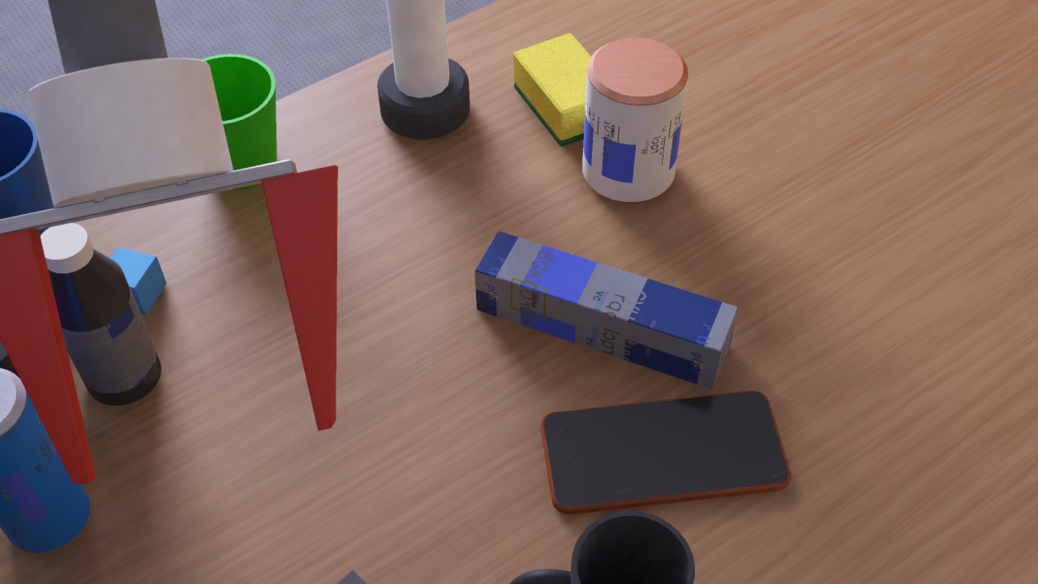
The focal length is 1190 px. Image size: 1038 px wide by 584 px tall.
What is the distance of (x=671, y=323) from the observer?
31.54 inches

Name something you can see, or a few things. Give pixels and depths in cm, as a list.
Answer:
- sponge [555, 85]: 96.3 cm
- bottle [100, 319]: 74.8 cm

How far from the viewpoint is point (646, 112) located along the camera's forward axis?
0.855 metres

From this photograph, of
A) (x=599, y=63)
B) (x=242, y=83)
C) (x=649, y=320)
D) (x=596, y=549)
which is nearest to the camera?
(x=596, y=549)

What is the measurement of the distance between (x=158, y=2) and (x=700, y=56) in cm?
171.4

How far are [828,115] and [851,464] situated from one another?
339mm

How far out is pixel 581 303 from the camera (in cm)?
81.2

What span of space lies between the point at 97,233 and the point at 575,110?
0.385m

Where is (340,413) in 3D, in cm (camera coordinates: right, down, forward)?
(-12.2, 8.3, 81.2)

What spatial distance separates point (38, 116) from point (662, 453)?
0.457 m

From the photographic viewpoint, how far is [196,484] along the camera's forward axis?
0.777 metres

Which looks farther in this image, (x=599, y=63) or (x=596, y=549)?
(x=599, y=63)

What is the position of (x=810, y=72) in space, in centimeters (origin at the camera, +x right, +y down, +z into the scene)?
(25.3, -19.0, 103.0)

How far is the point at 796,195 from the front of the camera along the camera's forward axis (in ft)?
3.075

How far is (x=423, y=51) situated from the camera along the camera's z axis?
0.925 meters

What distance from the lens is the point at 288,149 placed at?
0.974 m

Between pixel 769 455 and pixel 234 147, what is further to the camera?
pixel 234 147

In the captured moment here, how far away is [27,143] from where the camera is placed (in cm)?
85.5
